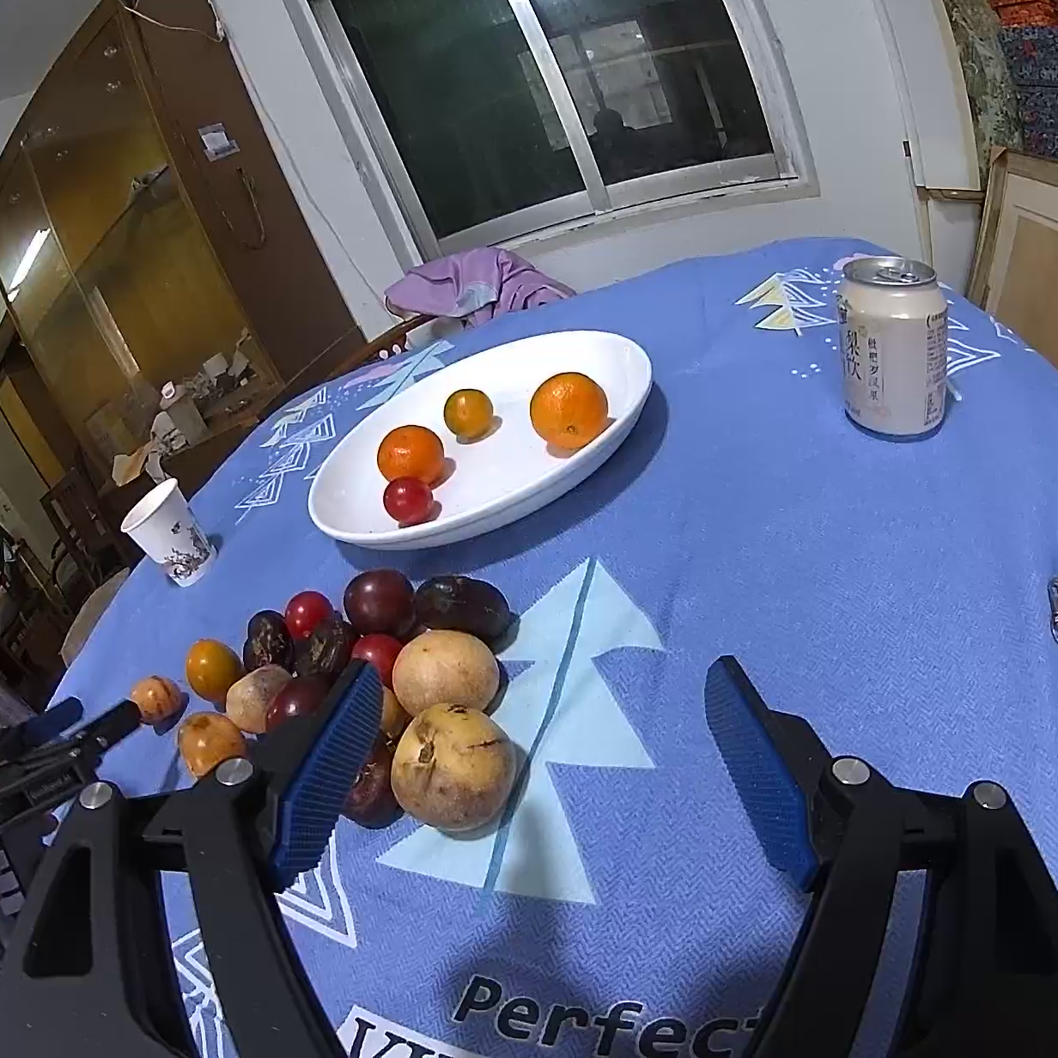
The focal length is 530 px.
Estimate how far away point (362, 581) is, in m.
0.253
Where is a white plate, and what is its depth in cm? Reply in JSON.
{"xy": [349, 497], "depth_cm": 37.3}
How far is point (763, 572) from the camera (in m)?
0.218
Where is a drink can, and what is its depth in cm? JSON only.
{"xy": [893, 307], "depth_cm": 20.2}
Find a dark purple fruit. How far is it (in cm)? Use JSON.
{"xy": [378, 602], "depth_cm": 24.7}
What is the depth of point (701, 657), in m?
0.199
